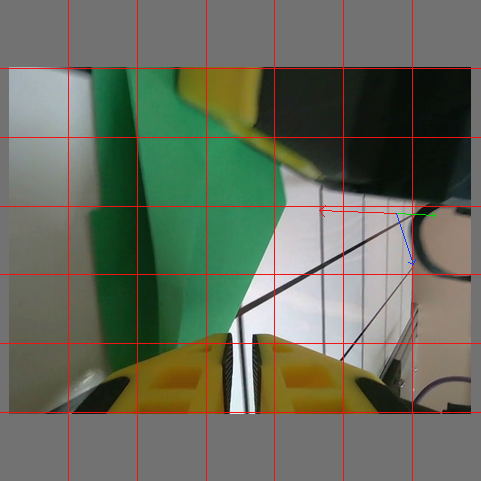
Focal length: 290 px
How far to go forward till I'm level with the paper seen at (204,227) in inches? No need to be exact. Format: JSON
{"estimate_in": 2}
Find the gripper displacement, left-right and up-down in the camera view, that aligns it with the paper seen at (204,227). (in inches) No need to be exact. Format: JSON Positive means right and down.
{"right_in": -1, "down_in": -1}
